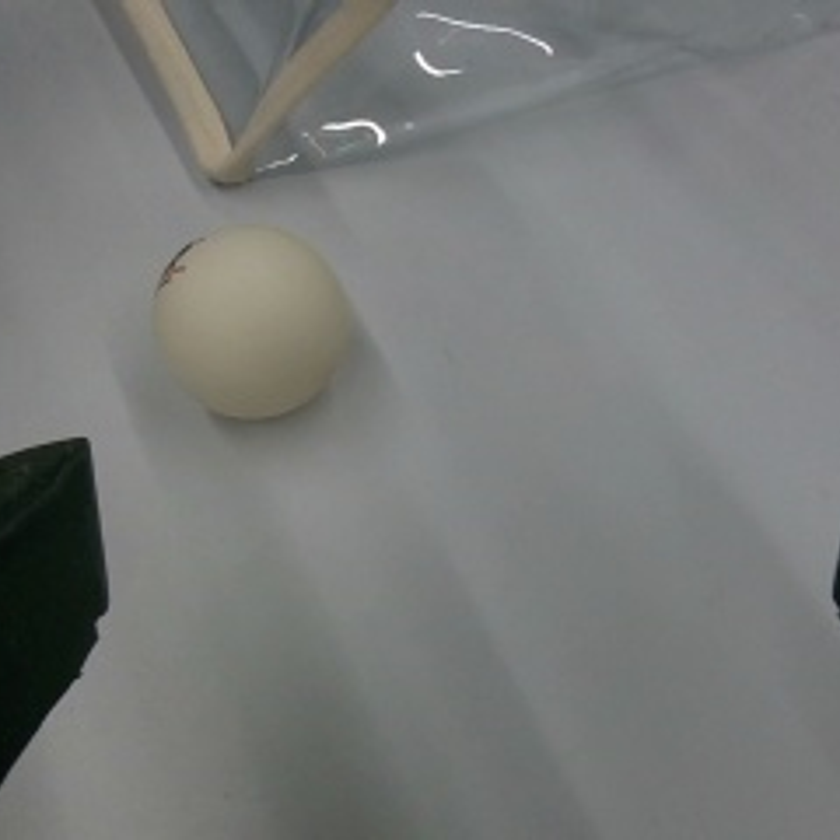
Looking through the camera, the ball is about 6 in away.
